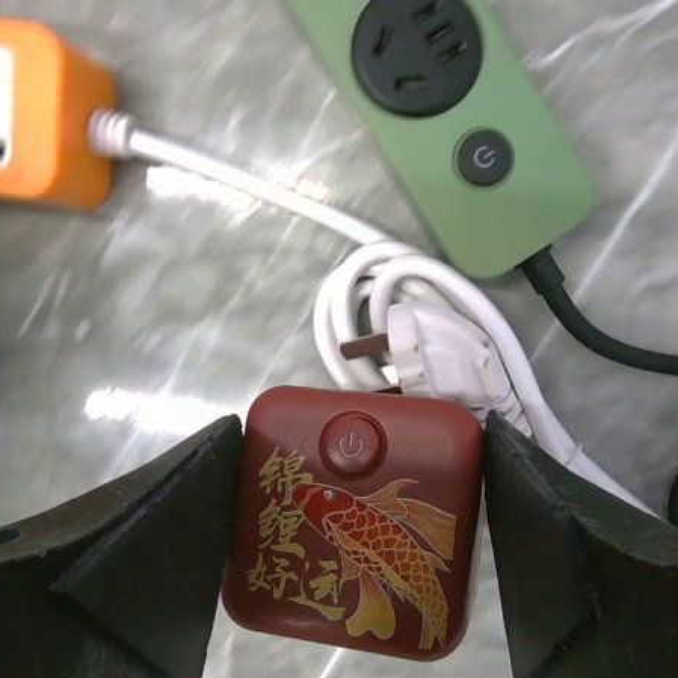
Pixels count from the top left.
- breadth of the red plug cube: 2.1 inches
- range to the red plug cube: 5.0 inches
